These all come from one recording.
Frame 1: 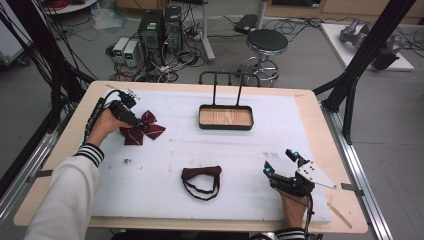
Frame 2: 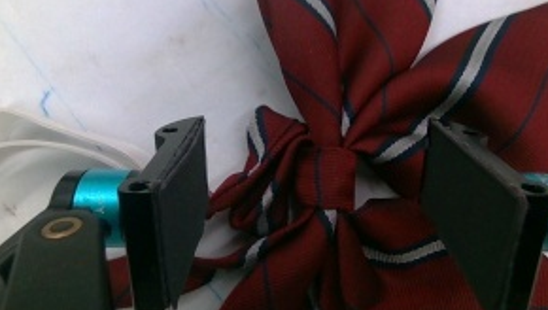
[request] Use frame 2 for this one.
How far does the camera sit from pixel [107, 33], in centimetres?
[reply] 12.3 cm
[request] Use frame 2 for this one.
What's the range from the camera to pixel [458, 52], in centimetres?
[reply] 11.2 cm
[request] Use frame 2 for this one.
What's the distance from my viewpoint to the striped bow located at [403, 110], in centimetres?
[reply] 10.9 cm
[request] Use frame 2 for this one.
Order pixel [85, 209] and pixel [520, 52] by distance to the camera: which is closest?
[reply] Pixel [85, 209]
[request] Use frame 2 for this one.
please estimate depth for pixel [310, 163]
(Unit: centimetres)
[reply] 10.5 cm
